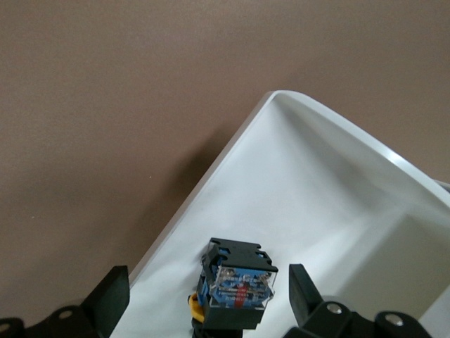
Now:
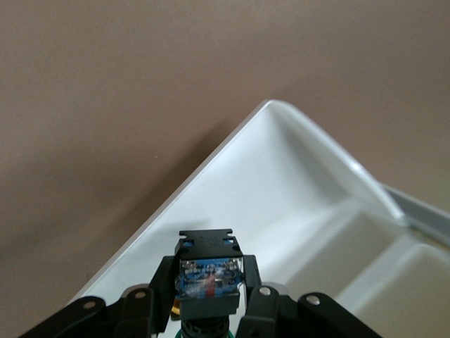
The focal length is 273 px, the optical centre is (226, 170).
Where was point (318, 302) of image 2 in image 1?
on the gripper
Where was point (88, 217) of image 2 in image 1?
[82, 254]
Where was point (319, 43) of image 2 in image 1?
[323, 18]
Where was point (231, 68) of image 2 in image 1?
[224, 62]
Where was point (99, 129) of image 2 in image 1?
[80, 153]
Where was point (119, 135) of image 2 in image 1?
[103, 156]
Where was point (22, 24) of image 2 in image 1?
out of view
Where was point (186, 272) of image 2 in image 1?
moved
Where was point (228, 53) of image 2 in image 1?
[218, 45]
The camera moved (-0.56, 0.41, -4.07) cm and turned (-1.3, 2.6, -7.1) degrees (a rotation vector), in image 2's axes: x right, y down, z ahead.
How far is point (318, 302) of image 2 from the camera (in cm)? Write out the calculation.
Match in image 1: it moves with the camera, so can't triangulate
Depth ≈ 10.5 cm
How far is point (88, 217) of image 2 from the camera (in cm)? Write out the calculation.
Match in image 1: (82, 254)
Lens distortion: small
Without the rotation = (82, 254) rotated by (1.3, -2.6, 7.1) degrees = (58, 230)
Parallax in x = 58 - 88 = -30 px
Pixels from centre = 58 - 226 = -168 px
Depth = (focal length * move right - pixels from centre * move ahead) / parallax = (273 * (-0.56) - (-168) * (-4.07)) / (-30) = (-152.88 - 683.76) / (-30) = -836.64 / (-30) = 27.9 cm
